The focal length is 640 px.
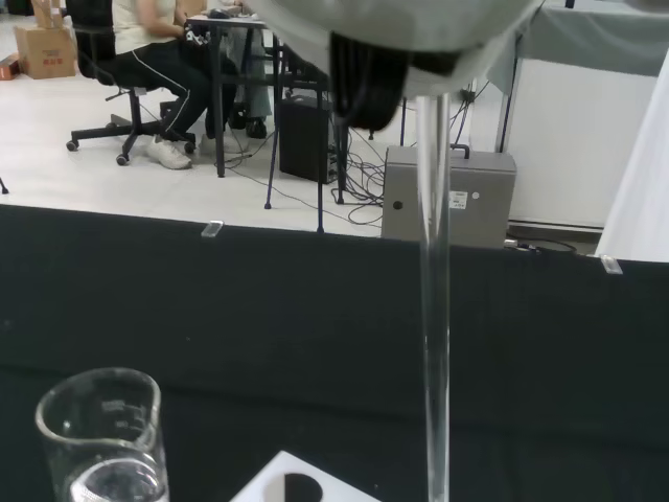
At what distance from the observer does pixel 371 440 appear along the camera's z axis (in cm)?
49.3

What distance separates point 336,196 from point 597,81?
50.68 inches

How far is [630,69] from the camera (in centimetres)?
222.3

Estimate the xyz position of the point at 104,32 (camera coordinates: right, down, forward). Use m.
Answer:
(-1.077, -1.013, 2.975)

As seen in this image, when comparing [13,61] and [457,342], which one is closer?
[457,342]

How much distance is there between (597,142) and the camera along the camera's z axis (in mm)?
2448

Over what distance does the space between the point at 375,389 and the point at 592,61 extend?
6.748 feet

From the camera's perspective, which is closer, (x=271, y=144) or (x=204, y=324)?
(x=204, y=324)

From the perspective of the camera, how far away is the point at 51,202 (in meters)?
2.905

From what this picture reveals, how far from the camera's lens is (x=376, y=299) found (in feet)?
2.250

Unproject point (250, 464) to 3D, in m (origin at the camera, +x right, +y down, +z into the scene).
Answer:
(-0.063, 0.155, 0.466)

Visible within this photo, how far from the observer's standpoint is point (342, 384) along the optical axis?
55.3 centimetres

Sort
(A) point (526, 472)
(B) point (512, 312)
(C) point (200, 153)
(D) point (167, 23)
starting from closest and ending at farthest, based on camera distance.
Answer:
(A) point (526, 472)
(B) point (512, 312)
(D) point (167, 23)
(C) point (200, 153)

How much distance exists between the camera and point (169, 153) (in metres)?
3.405

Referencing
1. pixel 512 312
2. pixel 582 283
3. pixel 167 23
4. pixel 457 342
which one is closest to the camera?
pixel 457 342

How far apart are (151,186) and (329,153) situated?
912 mm

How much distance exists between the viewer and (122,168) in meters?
3.342

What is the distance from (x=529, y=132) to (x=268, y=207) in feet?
3.902

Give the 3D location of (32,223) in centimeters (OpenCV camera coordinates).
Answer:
(-39.3, -3.7, 83.2)

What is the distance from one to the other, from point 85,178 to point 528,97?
6.982 feet

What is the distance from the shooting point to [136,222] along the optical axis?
847 mm

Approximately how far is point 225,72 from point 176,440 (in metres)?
3.053

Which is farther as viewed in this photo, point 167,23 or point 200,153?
point 200,153
